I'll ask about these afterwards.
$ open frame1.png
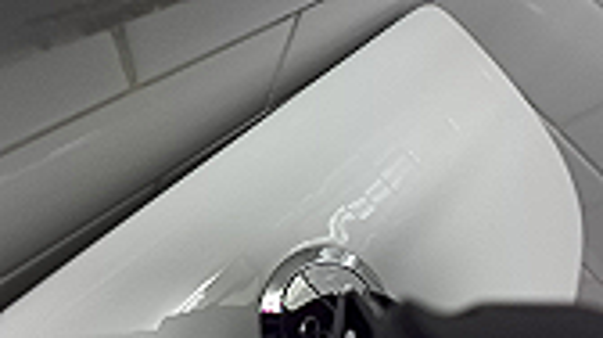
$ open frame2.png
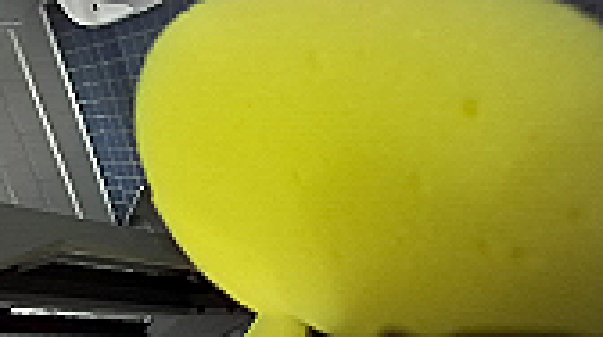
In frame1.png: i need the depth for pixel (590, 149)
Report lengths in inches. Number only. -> 10.4
